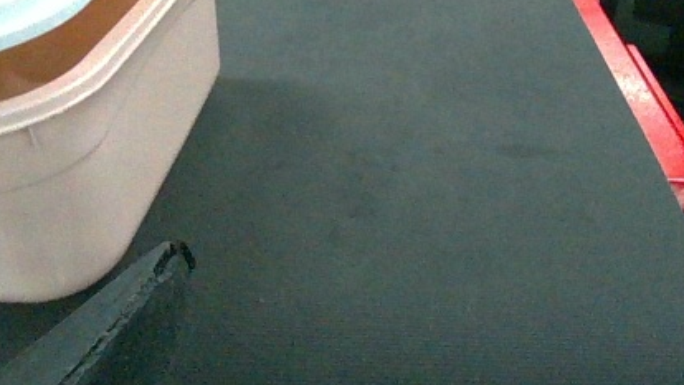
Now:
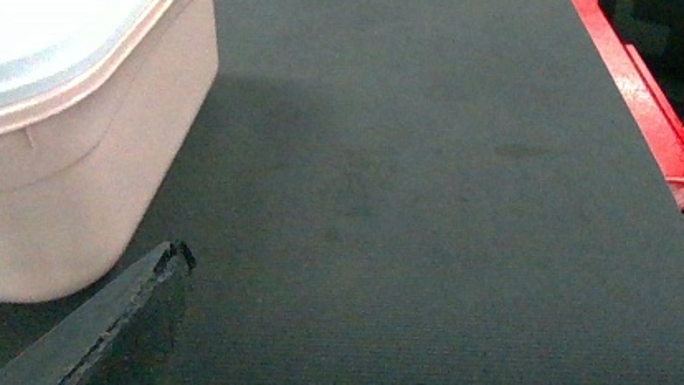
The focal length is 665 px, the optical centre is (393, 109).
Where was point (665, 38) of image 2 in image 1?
[666, 38]
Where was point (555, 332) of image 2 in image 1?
[557, 333]
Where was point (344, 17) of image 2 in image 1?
[345, 17]
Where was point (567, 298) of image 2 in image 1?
[569, 298]
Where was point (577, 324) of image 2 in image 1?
[579, 325]
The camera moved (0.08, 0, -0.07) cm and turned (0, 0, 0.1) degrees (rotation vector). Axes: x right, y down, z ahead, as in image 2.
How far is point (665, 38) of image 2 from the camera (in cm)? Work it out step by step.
Same point in image 1: (666, 38)
Lens distortion: small
Corrected for the turn = (666, 38) rotated by (0, 0, -0.1) degrees = (666, 38)
Shift in x = 666 - 665 = 1 px, too small to triangulate
Depth by eye ~ 136.9 cm
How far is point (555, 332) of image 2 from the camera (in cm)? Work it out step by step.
Same point in image 1: (557, 333)
Lens distortion: small
Corrected for the turn = (557, 333) rotated by (0, 0, -0.1) degrees = (557, 333)
Shift in x = 557 - 555 = 2 px, too small to triangulate
Depth by eye ~ 36.8 cm
